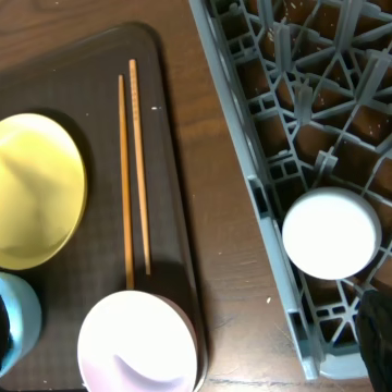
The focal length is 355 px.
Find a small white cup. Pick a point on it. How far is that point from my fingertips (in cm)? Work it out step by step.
Where the fingertips would meet: pixel (174, 324), depth ≈ 9.5 cm
Small white cup: pixel (331, 232), depth ≈ 22.5 cm
Ahead = object depth - fingertip depth = 22.5 - 9.5 = 13.0 cm
Right of the fingertips ≈ 10.0 cm
Down from the fingertips ≈ -1.1 cm
Distance = √(ahead² + right² + down²) = √(13.0² + 10.0² + (-1.1)²) = 16.4 cm
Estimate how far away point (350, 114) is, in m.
0.314
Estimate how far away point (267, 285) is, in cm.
33.3
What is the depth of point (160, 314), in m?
0.342
